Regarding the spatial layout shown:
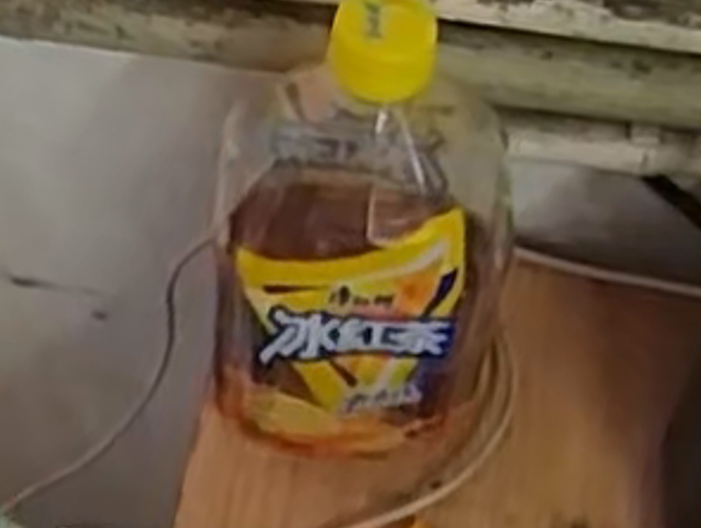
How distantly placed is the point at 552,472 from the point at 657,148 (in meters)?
0.13

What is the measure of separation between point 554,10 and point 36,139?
23.1cm

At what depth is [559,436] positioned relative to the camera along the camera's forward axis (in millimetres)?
579

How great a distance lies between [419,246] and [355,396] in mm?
87

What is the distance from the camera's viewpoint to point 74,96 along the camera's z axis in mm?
588

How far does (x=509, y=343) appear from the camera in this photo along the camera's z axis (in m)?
0.59

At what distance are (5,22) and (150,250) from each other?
0.17 m

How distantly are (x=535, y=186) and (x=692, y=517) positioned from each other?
0.487 feet

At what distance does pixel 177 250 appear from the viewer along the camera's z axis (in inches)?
26.84

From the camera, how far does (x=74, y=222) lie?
67.8 cm

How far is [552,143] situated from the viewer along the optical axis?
1.862ft

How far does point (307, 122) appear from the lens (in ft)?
1.68

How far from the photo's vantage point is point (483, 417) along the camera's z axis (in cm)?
58.0

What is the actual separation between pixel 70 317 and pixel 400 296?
1.087 feet

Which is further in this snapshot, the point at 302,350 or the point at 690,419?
the point at 690,419

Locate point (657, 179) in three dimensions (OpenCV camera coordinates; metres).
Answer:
(0.121, -0.033, 0.590)

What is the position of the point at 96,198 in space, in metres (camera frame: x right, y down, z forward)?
(-0.111, -0.029, 0.656)

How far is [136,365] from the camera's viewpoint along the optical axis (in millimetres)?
782

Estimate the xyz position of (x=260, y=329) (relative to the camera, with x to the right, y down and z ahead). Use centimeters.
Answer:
(-3.0, 2.1, 49.4)
